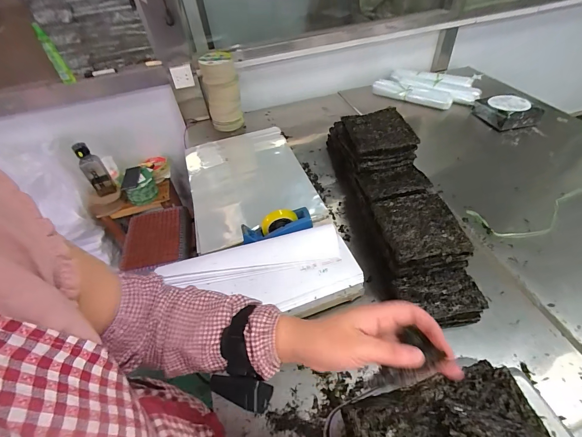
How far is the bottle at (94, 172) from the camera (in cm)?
135.6
